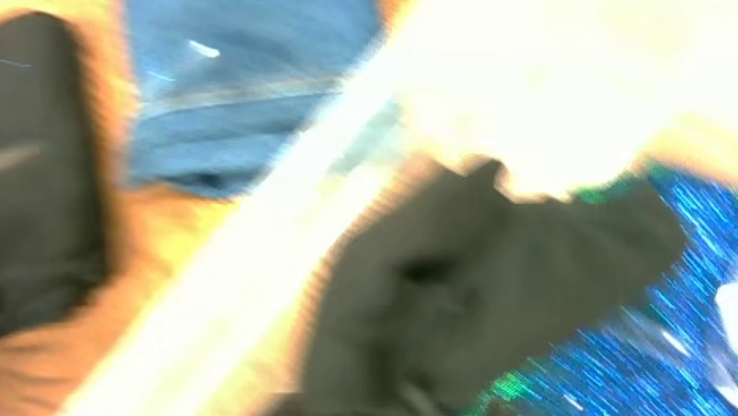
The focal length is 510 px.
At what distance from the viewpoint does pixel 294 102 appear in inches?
12.51

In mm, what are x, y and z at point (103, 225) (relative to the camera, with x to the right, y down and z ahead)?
(-173, 12, 340)

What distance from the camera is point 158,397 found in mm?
187

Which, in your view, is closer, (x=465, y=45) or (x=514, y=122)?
(x=465, y=45)

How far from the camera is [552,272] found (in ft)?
0.69

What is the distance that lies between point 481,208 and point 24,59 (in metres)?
0.35

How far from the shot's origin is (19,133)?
0.35 m

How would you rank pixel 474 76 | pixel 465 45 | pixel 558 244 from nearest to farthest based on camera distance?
pixel 558 244 → pixel 465 45 → pixel 474 76

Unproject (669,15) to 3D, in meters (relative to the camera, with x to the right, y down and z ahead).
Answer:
(0.181, -0.116, 0.306)

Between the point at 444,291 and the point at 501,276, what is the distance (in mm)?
25

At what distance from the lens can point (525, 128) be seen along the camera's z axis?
31.5 centimetres

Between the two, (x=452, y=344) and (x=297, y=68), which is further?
(x=297, y=68)

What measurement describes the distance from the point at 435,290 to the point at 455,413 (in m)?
0.05

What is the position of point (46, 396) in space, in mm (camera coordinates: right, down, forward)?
(-200, 117, 318)

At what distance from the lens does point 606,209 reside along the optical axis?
21.2cm

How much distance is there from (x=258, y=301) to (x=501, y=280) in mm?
100

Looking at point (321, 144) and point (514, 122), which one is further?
point (514, 122)

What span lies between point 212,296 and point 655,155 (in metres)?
0.25

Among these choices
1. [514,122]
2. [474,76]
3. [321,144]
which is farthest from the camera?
[514,122]

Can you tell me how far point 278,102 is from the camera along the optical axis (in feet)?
1.05

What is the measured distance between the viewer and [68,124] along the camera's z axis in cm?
35.4

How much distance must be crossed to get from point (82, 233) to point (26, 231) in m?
0.04

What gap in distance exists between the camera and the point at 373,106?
7.88 inches
